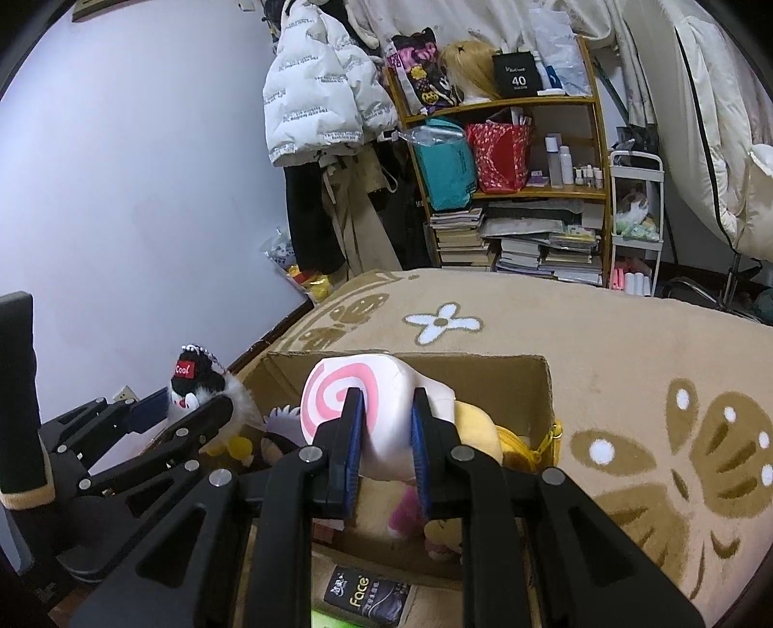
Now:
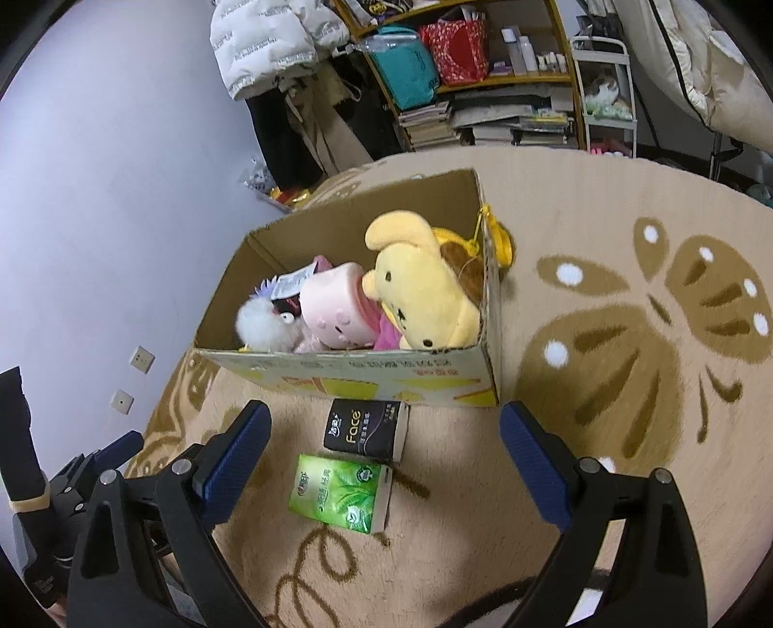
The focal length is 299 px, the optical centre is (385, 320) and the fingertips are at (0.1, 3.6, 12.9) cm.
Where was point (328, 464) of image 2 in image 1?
[329, 621]
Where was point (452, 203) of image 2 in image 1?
[510, 387]
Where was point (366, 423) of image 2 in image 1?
[374, 591]
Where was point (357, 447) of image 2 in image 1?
[361, 610]
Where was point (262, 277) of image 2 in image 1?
[273, 403]
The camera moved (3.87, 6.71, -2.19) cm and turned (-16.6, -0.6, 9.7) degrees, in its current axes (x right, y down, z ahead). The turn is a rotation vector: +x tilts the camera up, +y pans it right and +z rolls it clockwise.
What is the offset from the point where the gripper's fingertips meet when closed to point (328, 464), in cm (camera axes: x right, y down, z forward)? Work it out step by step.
Same point in image 1: (329, 621)
Lens distortion: too large to triangulate
Estimated depth ≈ 20.8 cm
Right of the camera ≈ -4.4 cm
Down from the camera ≈ 11.1 cm
Offset = (right, down, depth) − fingertips = (-4.4, 11.1, 20.8) − (0.1, 3.6, 12.9) = (-4.5, 7.5, 7.9) cm
Would closing now pinch that exact spot? no
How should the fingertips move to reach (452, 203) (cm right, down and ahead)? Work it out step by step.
Same point in image 1: (510, 387)
Lens distortion: too large to triangulate
Estimated depth ≈ 22.0 cm
Right of the camera ≈ 5.3 cm
Down from the camera ≈ -9.3 cm
Offset = (right, down, depth) − fingertips = (5.3, -9.3, 22.0) − (0.1, 3.6, 12.9) = (5.2, -12.9, 9.1) cm
Would closing now pinch that exact spot? no
